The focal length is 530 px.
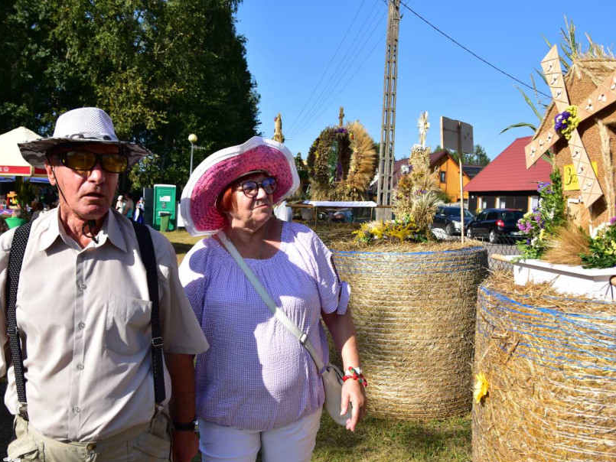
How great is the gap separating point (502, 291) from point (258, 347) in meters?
1.15

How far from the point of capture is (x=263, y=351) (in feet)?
6.55

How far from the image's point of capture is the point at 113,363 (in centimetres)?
159

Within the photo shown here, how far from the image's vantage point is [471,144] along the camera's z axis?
5.43 m

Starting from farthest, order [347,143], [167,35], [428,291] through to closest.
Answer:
[167,35]
[347,143]
[428,291]

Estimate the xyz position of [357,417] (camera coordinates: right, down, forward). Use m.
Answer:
(0.20, 0.74, 2.11)

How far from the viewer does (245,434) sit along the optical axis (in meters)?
2.00

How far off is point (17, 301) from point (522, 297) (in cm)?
193

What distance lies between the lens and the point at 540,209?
10.6ft

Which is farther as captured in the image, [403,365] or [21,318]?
[403,365]

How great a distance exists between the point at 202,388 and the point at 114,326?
580mm

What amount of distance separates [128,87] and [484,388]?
67.7 feet

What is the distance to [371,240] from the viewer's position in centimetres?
426

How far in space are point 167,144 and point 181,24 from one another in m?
6.48

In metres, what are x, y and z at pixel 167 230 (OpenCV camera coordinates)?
(-5.31, -0.01, 19.81)

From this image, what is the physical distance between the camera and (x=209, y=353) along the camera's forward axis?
6.66ft

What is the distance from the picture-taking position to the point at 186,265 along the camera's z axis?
2132 millimetres

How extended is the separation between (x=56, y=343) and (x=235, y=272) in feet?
2.40

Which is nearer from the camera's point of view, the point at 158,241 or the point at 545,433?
the point at 158,241

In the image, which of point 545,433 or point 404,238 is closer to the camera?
point 545,433

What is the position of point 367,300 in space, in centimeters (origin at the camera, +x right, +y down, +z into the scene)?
(44, 52, 399)

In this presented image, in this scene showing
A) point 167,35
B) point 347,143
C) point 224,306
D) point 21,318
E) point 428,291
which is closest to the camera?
point 21,318

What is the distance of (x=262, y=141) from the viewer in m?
2.33
